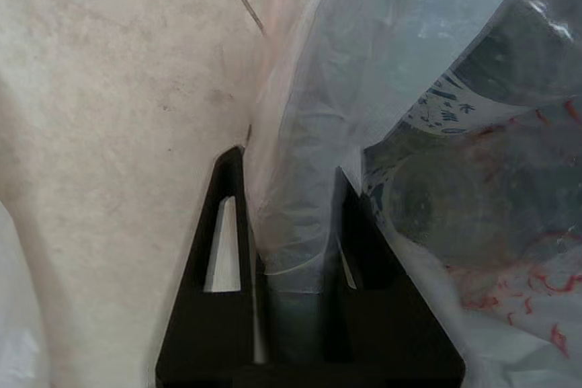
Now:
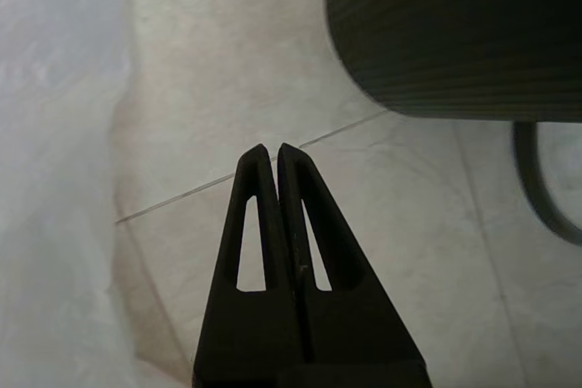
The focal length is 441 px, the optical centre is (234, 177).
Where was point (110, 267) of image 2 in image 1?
out of view
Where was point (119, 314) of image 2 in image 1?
out of view
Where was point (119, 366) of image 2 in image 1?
out of view
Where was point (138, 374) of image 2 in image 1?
out of view
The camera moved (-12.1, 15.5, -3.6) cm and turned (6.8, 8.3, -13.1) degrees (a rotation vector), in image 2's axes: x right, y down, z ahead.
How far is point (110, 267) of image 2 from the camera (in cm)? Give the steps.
Same point in image 1: out of view, so can't triangulate
Depth by eye ~ 37.2 cm
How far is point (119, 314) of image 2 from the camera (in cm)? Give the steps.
Same point in image 1: out of view, so can't triangulate
Depth by eye ~ 37.9 cm
